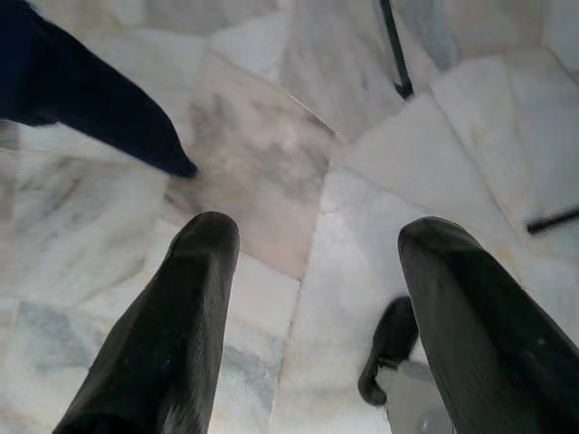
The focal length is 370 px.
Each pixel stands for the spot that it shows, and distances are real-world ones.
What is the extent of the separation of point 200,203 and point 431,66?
53.6cm

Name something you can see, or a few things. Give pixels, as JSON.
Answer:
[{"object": "dark blue cloth", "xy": [80, 80]}]

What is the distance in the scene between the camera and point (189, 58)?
2.633 ft

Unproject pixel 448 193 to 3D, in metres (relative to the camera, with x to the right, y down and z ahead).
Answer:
(0.290, -0.043, 0.688)

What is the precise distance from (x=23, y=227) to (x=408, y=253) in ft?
3.00

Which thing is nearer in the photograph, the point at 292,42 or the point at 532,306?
the point at 532,306

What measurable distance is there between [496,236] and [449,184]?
0.410 ft

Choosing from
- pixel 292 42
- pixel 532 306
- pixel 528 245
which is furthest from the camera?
pixel 292 42

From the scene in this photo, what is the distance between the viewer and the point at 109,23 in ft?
2.81

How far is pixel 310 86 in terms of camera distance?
2.441 ft

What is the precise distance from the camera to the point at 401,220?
2.256 feet

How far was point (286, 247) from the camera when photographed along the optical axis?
702 millimetres

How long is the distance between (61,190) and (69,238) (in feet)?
0.35

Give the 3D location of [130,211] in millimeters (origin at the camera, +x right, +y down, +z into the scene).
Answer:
(-334, -12, 752)

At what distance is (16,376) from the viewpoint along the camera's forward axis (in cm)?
74.2

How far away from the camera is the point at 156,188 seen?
75.2 cm

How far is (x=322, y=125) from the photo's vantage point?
729mm
